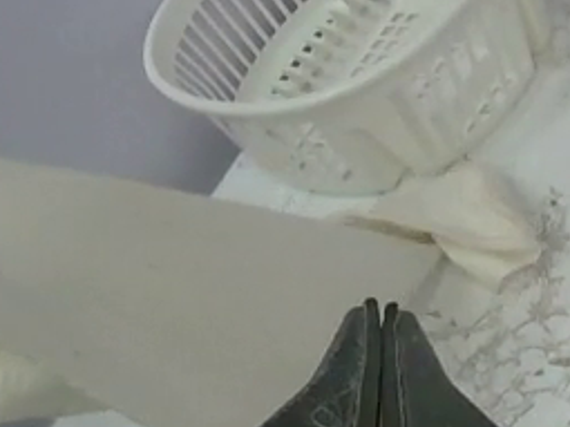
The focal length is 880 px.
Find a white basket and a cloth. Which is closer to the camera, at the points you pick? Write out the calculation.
White basket: pixel (358, 27), depth ≈ 102.5 cm
Cloth: pixel (30, 289), depth ≈ 38.1 cm
Comparison: 38.1 < 102.5
Closer to the camera: cloth
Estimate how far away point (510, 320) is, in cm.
69.4
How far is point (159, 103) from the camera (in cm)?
97.3
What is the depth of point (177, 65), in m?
0.918
